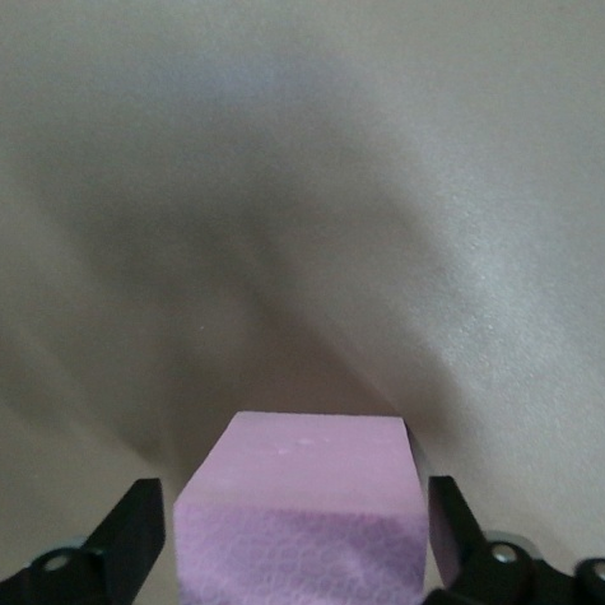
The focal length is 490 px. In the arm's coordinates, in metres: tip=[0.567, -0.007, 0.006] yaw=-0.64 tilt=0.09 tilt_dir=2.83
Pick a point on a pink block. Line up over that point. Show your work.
Pink block: pixel (302, 510)
Going straight down, the gripper lands at: (296, 487)
Gap right in the image ≈ 0.009 m
Gap up in the image ≈ 0.023 m, after correcting for the viewing angle (in raw pixels, the point is below the landing spot)
Image right, in the arm's axes = (cos(yaw), sin(yaw)) = (cos(-0.64), sin(-0.64)) = (0.802, -0.597)
Image up, in the arm's axes = (-sin(yaw), cos(yaw)) = (0.597, 0.802)
Move = gap right × image right + gap up × image up = 0.009 × (0.802, -0.597) + 0.023 × (0.597, 0.802) = (0.021, 0.013) m
Goal = tip + move = (0.567, -0.007) + (0.021, 0.013) = (0.588, 0.006) m
Distance to move = √(0.021² + 0.013²) = 0.025 m
Lined up before the move (within 0.02 m)? 0.025 ≥ 0.02, so no
